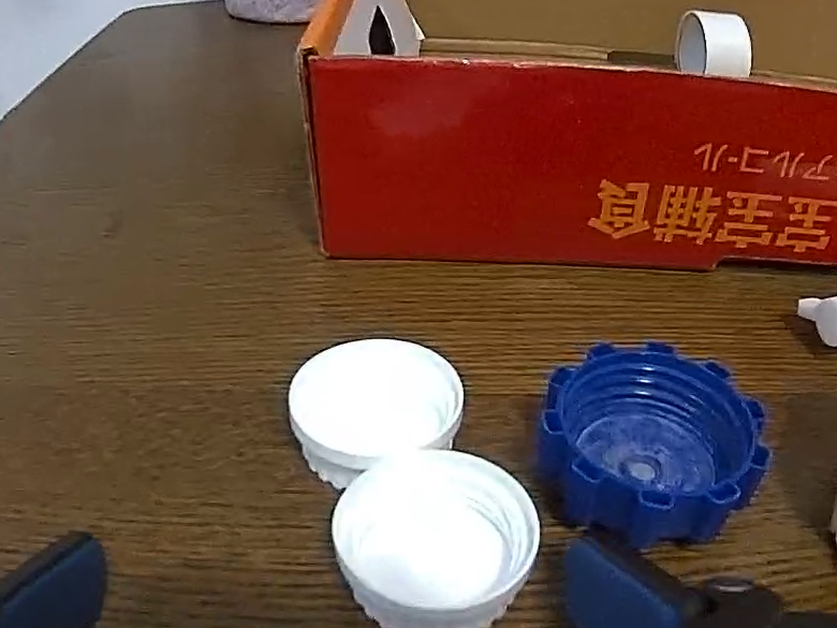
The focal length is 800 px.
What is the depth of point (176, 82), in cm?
42.4
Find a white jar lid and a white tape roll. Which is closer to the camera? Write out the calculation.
White jar lid: at (369, 399), depth ~ 18.8 cm
White tape roll: at (715, 41), depth ~ 34.6 cm
Comparison: 18.8 < 34.6
Closer to the camera: white jar lid
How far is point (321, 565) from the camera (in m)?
0.172
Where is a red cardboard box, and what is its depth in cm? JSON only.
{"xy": [500, 104], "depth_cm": 22.2}
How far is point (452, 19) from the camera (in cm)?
42.3
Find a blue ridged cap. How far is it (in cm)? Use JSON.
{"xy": [649, 439], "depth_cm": 17.7}
